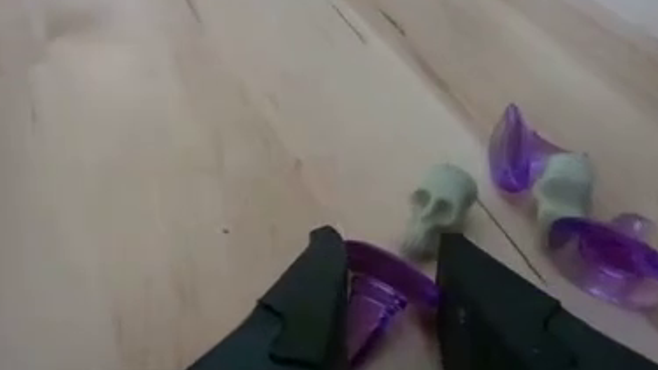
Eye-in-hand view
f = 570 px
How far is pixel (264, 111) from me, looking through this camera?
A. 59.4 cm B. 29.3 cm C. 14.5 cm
C.
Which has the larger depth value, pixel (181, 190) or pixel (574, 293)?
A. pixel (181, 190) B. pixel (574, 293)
A.
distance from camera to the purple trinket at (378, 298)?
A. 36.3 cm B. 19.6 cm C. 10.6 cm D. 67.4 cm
C.
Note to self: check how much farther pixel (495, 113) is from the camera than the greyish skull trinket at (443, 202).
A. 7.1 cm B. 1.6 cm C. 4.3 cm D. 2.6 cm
D.
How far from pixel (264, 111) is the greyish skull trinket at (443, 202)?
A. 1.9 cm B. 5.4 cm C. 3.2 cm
B.
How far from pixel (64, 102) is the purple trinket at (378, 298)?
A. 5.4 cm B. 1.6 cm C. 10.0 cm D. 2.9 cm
C.
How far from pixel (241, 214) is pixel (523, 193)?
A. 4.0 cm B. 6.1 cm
B.
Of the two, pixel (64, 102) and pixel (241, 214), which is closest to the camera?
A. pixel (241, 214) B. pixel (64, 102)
A.
